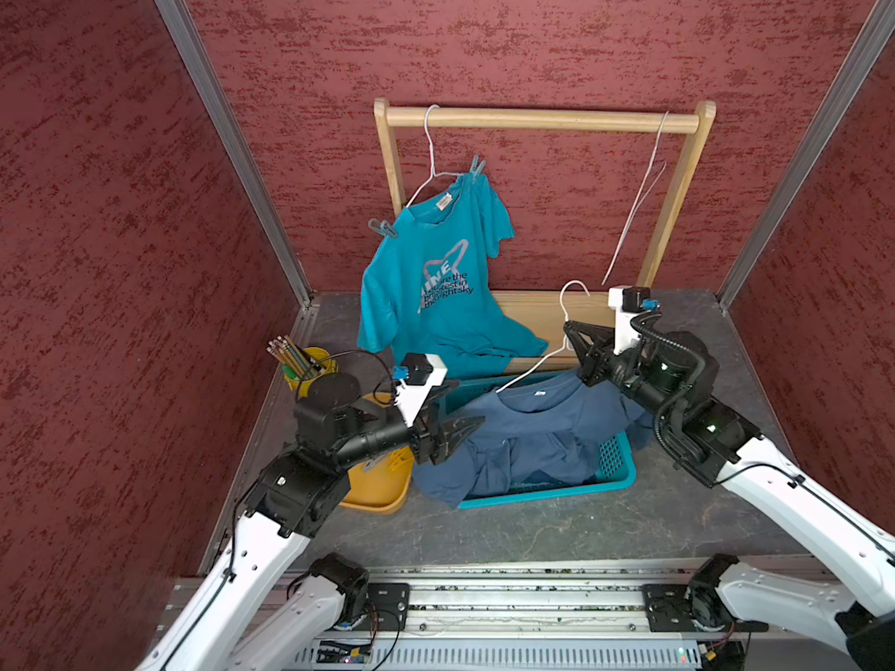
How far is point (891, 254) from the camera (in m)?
0.750
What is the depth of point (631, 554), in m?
0.815
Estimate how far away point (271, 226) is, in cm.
105.6
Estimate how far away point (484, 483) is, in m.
0.830
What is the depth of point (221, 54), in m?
0.800
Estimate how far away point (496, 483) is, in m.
0.830
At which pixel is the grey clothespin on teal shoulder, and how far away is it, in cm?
(384, 228), 71.1 cm
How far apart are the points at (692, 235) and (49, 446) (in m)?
1.257
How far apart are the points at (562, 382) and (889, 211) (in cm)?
63.8
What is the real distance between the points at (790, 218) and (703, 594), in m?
0.829
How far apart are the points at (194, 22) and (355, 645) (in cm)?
109.6
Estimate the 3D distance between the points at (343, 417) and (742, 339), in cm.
110.5
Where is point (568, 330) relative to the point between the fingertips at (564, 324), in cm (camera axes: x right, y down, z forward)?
0.4, 0.9, -1.0
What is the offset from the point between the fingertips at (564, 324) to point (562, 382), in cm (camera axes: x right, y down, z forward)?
0.2, 9.4, 4.1
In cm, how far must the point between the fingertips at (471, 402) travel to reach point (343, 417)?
19.8
